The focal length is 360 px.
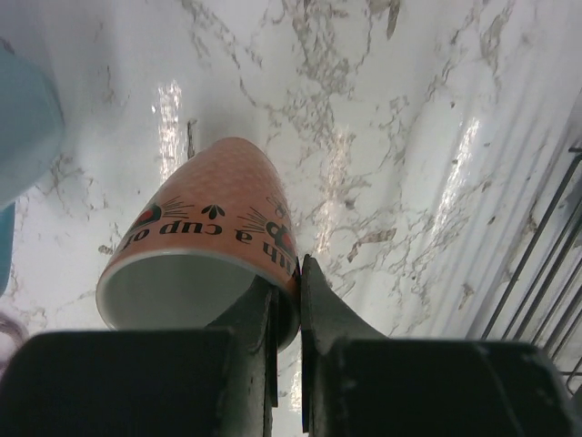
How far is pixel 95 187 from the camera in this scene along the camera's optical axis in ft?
0.690

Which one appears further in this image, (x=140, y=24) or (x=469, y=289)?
(x=469, y=289)

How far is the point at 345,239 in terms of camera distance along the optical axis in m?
0.249

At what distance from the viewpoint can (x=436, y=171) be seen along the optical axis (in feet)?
0.773

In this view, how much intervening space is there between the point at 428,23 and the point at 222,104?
12.3cm

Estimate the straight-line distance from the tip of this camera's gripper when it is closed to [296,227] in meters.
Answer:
0.091

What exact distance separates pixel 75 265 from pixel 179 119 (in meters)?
0.120

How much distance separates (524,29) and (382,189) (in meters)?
0.121

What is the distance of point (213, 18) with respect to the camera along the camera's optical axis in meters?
0.181

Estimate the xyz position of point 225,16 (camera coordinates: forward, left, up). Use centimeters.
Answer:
(18.2, 3.7, 10.4)

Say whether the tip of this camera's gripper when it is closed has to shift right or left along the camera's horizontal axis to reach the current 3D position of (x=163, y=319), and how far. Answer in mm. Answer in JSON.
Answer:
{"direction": "left", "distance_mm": 52}

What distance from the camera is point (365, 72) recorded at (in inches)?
7.98

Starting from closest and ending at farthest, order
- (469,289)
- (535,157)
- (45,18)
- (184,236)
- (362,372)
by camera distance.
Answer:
(362,372), (184,236), (45,18), (535,157), (469,289)

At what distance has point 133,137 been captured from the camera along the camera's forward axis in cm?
20.1

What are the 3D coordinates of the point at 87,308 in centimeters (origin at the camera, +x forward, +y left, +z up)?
(24.6, 14.5, -6.1)

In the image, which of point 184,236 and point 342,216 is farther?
point 342,216

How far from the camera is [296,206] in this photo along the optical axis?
0.765 feet

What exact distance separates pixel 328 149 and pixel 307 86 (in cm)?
3.9

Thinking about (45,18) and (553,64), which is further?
(553,64)

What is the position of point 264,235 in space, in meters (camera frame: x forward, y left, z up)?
(0.119, 0.011, -0.005)

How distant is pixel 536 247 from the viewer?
0.275 m

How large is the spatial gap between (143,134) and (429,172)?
0.179 meters

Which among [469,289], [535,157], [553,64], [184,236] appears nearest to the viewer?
[184,236]

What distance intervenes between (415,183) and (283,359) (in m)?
0.189

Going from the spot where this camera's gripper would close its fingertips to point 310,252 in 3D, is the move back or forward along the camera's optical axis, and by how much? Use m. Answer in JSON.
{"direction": "forward", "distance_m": 0.101}

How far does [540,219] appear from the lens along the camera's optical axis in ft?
0.867

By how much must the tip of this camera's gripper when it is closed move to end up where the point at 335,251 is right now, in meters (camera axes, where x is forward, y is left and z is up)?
(0.103, -0.029, -0.004)
